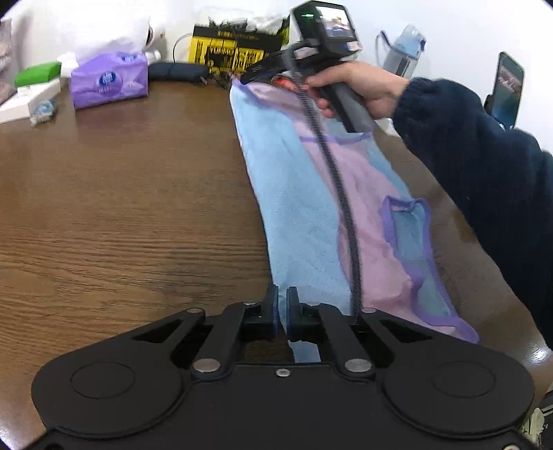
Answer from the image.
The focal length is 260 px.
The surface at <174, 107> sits 33.6 centimetres from the camera.
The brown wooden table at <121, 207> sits 19.4 centimetres from the camera.
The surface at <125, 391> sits 4.3 centimetres from the camera.
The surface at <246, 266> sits 18.9 centimetres from the camera.
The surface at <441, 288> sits 21.4 centimetres from the camera.
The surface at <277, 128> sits 31.8 centimetres from the camera.
